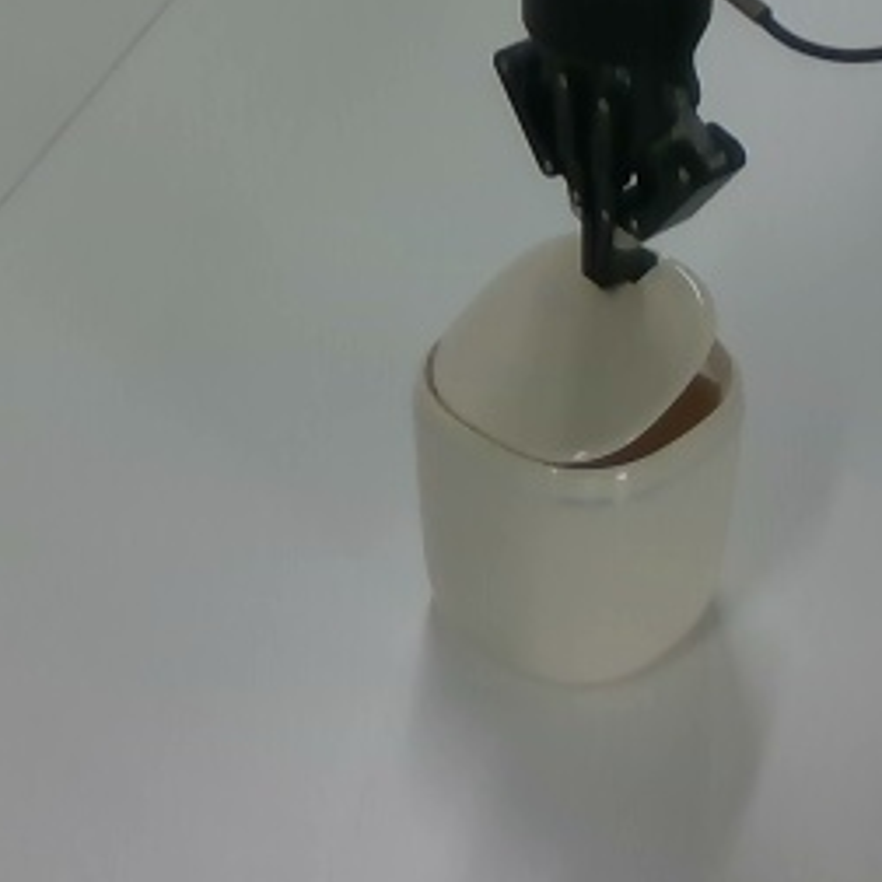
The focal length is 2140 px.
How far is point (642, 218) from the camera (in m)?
0.865
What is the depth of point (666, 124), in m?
0.831
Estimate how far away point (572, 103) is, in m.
0.865
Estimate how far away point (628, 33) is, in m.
0.806
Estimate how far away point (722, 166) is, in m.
0.827
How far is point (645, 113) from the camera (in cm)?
83.6
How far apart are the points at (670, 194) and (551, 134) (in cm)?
7.7
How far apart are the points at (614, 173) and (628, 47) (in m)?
0.069
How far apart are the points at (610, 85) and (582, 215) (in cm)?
7.5
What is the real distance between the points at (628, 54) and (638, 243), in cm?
11.2
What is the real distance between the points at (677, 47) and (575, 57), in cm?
3.9
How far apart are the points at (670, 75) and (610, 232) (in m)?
0.095
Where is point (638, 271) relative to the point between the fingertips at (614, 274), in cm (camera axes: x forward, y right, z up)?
-1.7, 0.8, 0.1
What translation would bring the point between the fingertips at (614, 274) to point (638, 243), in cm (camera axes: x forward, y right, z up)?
-2.6, 0.6, 1.3
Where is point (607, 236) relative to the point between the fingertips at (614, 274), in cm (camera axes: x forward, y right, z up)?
-2.9, -0.7, 1.6
